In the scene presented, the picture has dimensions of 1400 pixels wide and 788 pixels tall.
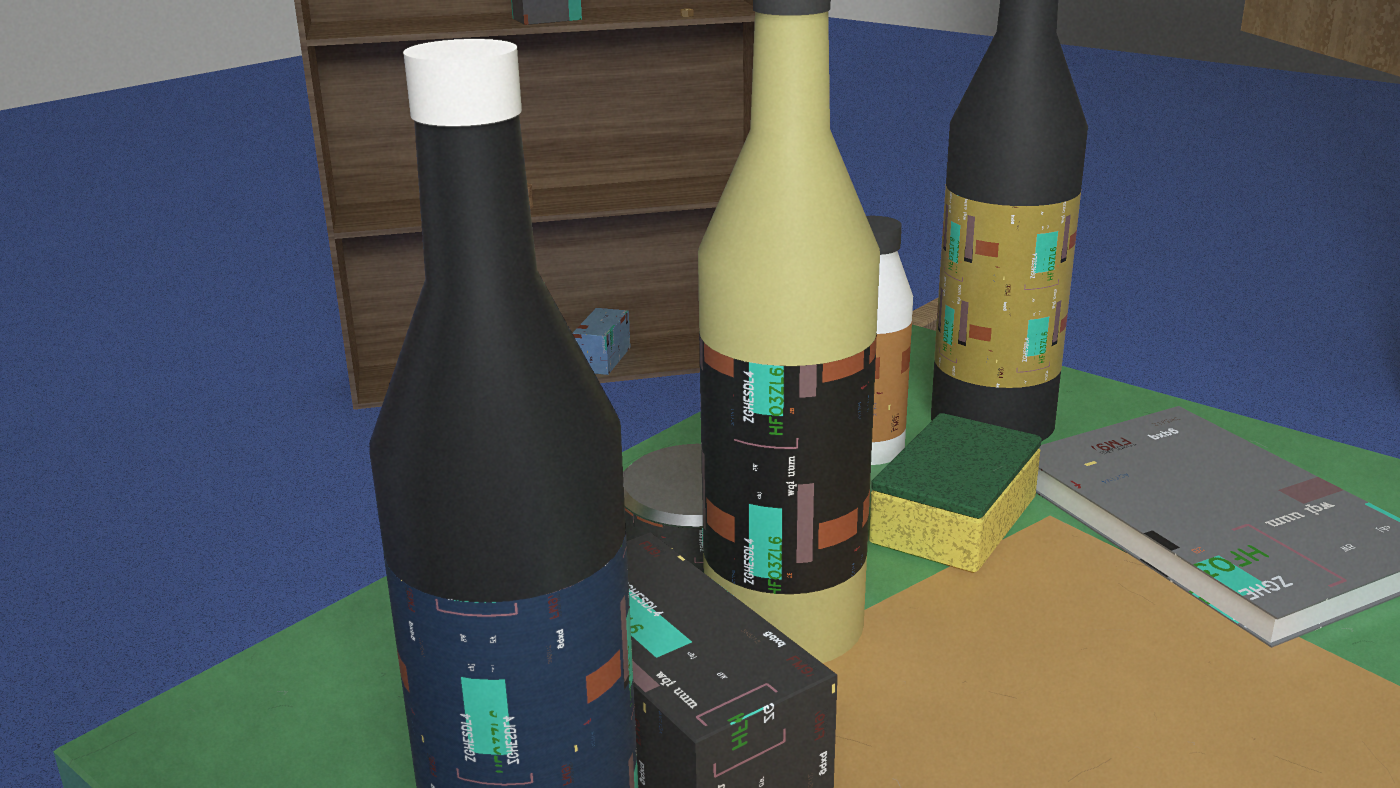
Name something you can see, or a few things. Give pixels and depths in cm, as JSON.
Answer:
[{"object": "bottle", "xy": [499, 473], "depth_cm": 36.5}]

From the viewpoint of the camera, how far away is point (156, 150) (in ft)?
12.77

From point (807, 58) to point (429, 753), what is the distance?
28.6cm

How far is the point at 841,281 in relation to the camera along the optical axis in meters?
0.52

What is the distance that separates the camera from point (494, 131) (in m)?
0.35

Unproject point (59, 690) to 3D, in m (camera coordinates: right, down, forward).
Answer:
(-0.769, 0.356, 1.569)

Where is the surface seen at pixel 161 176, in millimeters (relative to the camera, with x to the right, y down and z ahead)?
(-1496, -604, 3631)

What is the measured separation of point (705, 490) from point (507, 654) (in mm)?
208

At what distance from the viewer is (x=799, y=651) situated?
1.597ft

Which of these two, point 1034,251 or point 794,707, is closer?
point 794,707

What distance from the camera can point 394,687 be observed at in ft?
1.92

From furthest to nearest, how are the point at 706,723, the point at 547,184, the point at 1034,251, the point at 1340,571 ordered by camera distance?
the point at 547,184
the point at 1034,251
the point at 1340,571
the point at 706,723

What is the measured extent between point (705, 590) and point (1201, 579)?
26.4cm

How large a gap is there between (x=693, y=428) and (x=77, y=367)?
78.83 inches

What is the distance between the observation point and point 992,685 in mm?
579

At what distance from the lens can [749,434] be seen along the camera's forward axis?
21.50 inches

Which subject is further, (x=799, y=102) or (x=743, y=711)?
(x=799, y=102)

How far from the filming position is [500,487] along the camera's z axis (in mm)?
365
